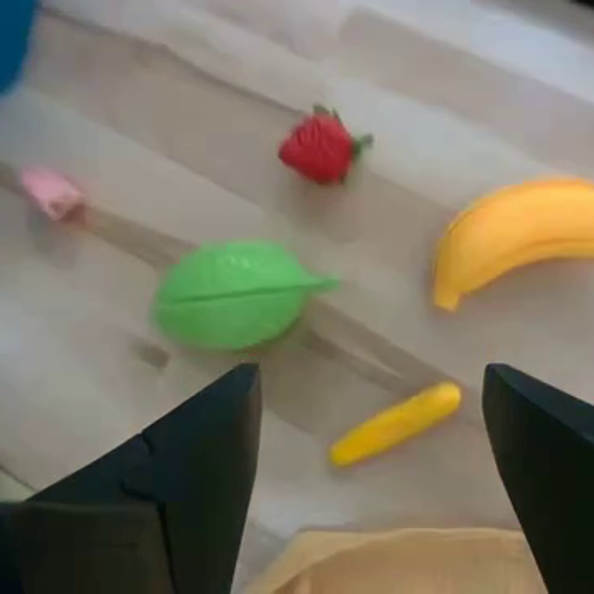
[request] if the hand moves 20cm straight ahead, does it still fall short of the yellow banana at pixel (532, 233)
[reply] No.
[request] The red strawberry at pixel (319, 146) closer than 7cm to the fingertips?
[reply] No.
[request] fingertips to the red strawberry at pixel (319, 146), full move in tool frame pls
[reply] Left 1.9cm, then up 3.2cm, then forward 16.9cm.
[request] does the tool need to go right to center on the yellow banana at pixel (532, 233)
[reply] Yes.
